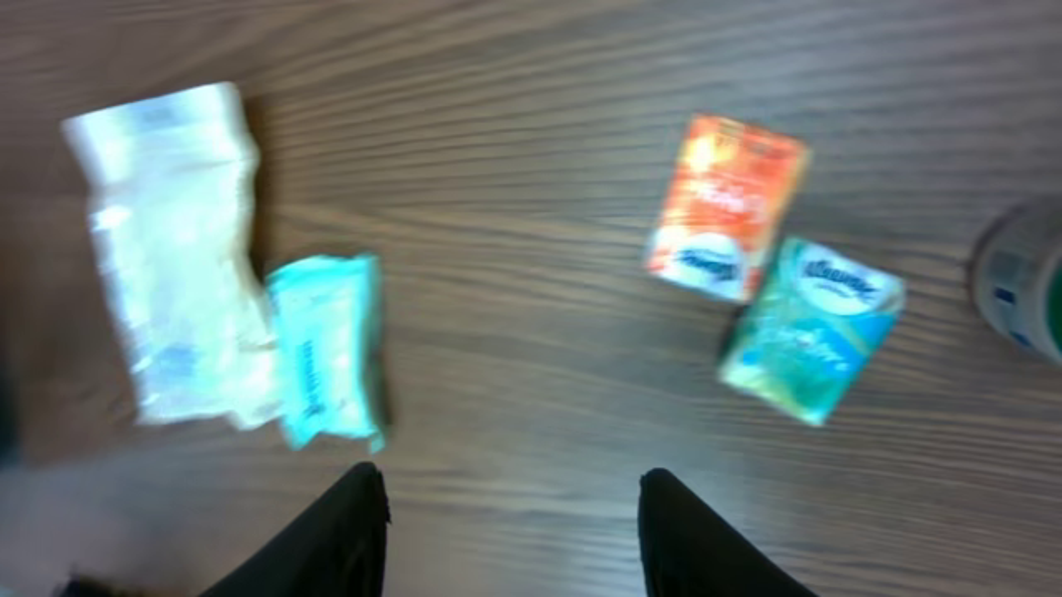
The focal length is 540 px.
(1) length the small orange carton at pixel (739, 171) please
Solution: ~2.9 inches
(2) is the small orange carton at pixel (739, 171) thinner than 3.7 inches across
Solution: yes
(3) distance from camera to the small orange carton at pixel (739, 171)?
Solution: ~9.3 inches
